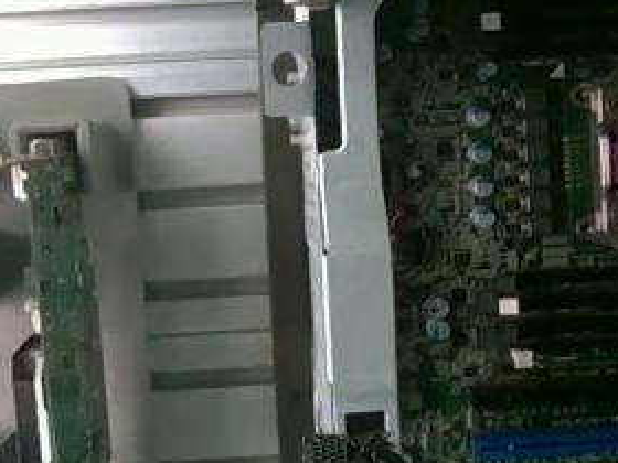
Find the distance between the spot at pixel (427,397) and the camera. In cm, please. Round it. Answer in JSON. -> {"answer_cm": 37}
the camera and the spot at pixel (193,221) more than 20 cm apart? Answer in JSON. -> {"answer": true}
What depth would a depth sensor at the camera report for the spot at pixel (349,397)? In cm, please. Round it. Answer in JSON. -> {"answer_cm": 21}
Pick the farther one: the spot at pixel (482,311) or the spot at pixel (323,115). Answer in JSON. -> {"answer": "spot at pixel (482,311)"}
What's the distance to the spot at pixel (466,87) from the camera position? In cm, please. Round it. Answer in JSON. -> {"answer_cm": 36}
